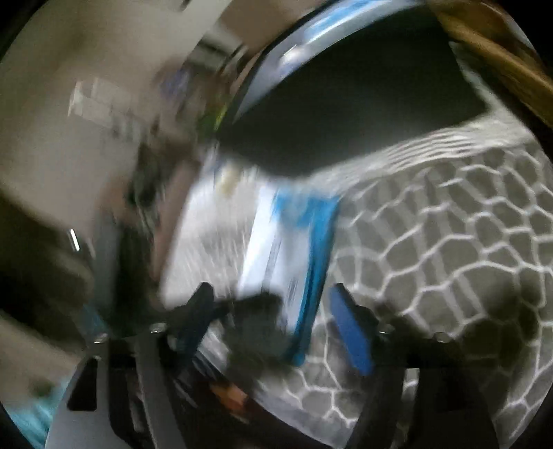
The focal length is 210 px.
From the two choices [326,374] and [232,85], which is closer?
[326,374]

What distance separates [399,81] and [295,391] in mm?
284

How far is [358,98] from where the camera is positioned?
5.66 inches

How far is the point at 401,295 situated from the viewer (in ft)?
0.423

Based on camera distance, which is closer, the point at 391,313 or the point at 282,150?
the point at 391,313

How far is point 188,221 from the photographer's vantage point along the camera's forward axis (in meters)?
0.635

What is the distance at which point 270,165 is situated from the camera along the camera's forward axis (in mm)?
262

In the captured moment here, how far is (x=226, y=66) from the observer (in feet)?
4.011

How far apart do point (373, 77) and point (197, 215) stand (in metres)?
0.554

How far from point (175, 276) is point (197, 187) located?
32.2 centimetres

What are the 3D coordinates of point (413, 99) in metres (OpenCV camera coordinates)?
(0.119, -0.109, 0.124)

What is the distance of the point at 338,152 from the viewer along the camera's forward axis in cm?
21.5

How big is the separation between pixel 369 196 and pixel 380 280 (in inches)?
3.14

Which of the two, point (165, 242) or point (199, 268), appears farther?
point (165, 242)

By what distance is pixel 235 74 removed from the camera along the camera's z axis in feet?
4.130

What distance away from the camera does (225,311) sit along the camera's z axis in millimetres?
150

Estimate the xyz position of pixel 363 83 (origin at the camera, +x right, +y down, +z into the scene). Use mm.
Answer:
(72, -116, 128)

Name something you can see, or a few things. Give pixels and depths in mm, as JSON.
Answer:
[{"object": "black container", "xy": [346, 104], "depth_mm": 153}]
